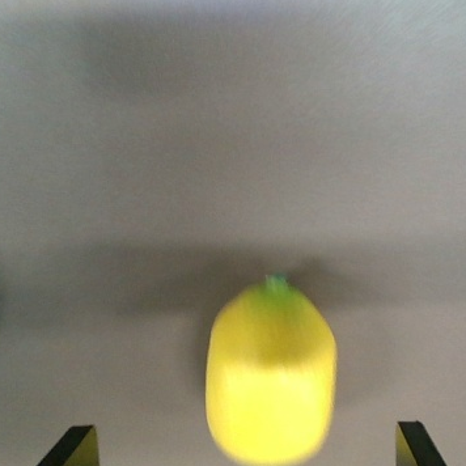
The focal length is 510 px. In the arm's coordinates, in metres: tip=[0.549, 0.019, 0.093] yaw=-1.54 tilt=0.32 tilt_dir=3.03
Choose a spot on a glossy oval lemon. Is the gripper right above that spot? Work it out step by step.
Glossy oval lemon: at (271, 364)
Where the gripper would land: (262, 317)
Offset right in the image ≈ 0.006 m
Offset up in the image ≈ -0.011 m
Image right, in the arm's axes = (cos(yaw), sin(yaw)) = (cos(-1.54), sin(-1.54)) = (0.031, -1.000)
Image up, in the arm's axes = (-sin(yaw), cos(yaw)) = (1.000, 0.031)
Move = offset right × image right + offset up × image up = 0.006 × (0.031, -1.000) + (-0.011) × (1.000, 0.031) = (-0.011, -0.006) m
Target = tip + move = (0.549, 0.019) + (-0.011, -0.006) = (0.538, 0.013) m
Distance to move = √((-0.011)² + (-0.006)²) = 0.013 m
Lined up (within 0.02 m)? 0.013 < 0.02, so yes
